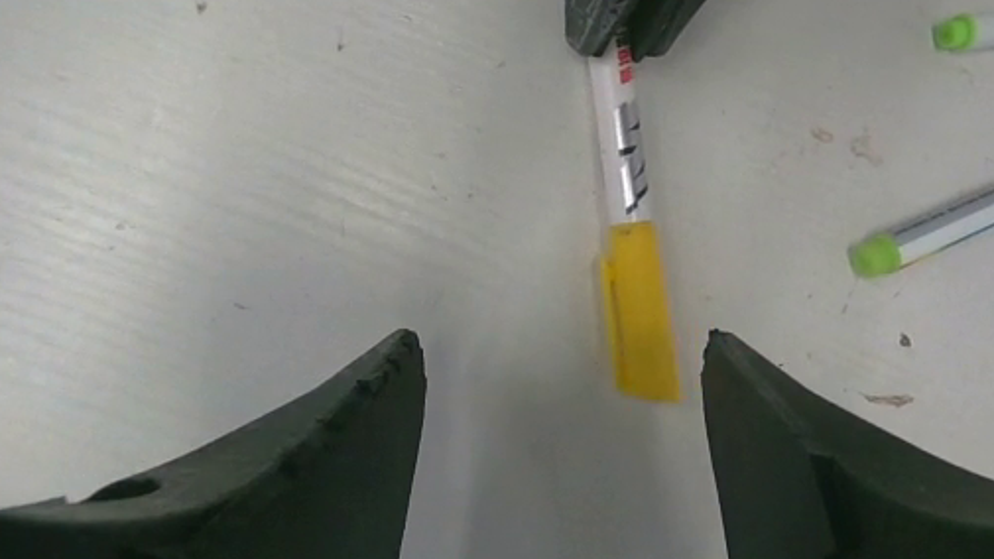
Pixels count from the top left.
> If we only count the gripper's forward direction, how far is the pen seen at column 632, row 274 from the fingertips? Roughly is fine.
Still 3 cm.
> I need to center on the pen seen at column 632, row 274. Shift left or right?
Looks like right.
